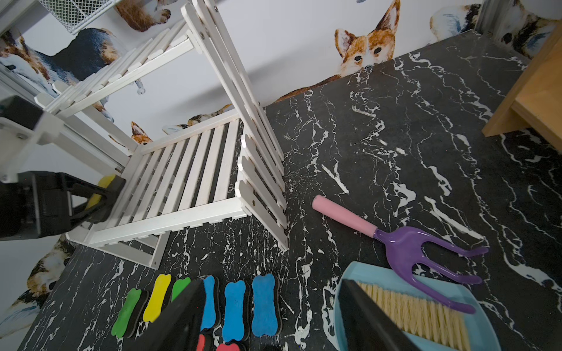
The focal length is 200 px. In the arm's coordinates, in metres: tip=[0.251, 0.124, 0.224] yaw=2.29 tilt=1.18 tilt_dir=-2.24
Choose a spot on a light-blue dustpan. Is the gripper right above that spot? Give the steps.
Light-blue dustpan: at (366, 273)
Where the gripper would land: (343, 328)
Gap right in the picture ≈ 0.042 m
Gap up in the picture ≈ 0.056 m
Picture right, in the arm's axes = (cos(yaw), sin(yaw)) = (cos(2.29), sin(2.29)) = (-0.659, 0.752)
Picture up, in the arm's axes = (-sin(yaw), cos(yaw)) = (-0.752, -0.659)
Move = gap right × picture right + gap up × picture up = 0.042 × (-0.659, 0.752) + 0.056 × (-0.752, -0.659) = (-0.070, -0.005) m
New position = tip + move = (0.251, 0.124) + (-0.070, -0.005) = (0.181, 0.119) m
Distance to move = √((-0.070)² + (-0.005)²) = 0.070 m
Lined up (within 0.02 m)? 0.070 ≥ 0.02, so no
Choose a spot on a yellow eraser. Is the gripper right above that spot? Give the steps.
Yellow eraser: at (162, 282)
Where the gripper would land: (343, 328)
Gap right in the picture ≈ -0.313 m
Gap up in the picture ≈ 0.069 m
Picture right, in the arm's axes = (cos(yaw), sin(yaw)) = (cos(2.29), sin(2.29)) = (-0.659, 0.752)
Picture up, in the arm's axes = (-sin(yaw), cos(yaw)) = (-0.752, -0.659)
Move = gap right × picture right + gap up × picture up = -0.313 × (-0.659, 0.752) + 0.069 × (-0.752, -0.659) = (0.154, -0.281) m
New position = tip + move = (0.251, 0.124) + (0.154, -0.281) = (0.405, -0.157) m
Distance to move = √(0.154² + (-0.281)²) = 0.320 m
Lined up (within 0.02 m)? 0.320 ≥ 0.02, so no
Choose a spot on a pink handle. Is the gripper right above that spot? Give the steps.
Pink handle: at (323, 205)
Where the gripper would land: (343, 328)
Gap right in the picture ≈ 0.003 m
Gap up in the picture ≈ 0.153 m
Picture right, in the arm's axes = (cos(yaw), sin(yaw)) = (cos(2.29), sin(2.29)) = (-0.659, 0.752)
Picture up, in the arm's axes = (-sin(yaw), cos(yaw)) = (-0.752, -0.659)
Move = gap right × picture right + gap up × picture up = 0.003 × (-0.659, 0.752) + 0.153 × (-0.752, -0.659) = (-0.117, -0.099) m
New position = tip + move = (0.251, 0.124) + (-0.117, -0.099) = (0.134, 0.025) m
Distance to move = √((-0.117)² + (-0.099)²) = 0.153 m
Lined up (within 0.02 m)? 0.153 ≥ 0.02, so no
